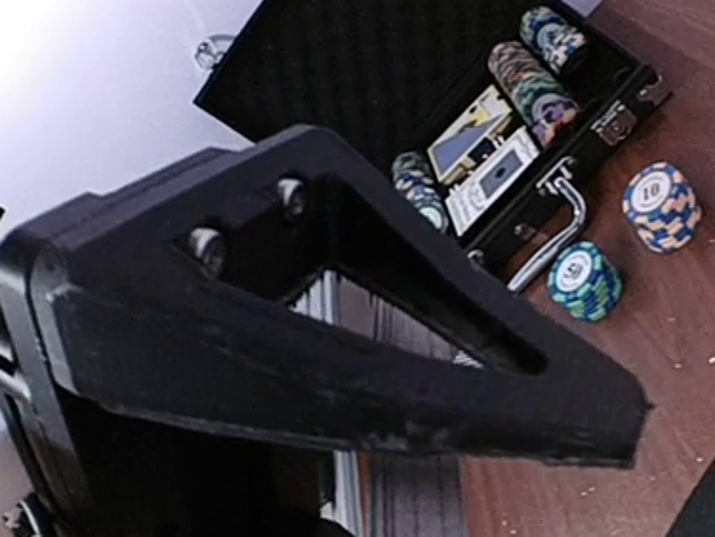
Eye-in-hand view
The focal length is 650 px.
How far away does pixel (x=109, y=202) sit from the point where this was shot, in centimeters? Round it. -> It's 9 centimeters away.
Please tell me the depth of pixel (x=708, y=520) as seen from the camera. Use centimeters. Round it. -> Pixel (x=708, y=520) sits about 25 centimeters away.
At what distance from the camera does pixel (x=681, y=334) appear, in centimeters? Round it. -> Roughly 31 centimeters.
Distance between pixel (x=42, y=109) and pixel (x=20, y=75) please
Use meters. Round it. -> roughly 0.05 meters
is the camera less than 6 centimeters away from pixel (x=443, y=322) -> No
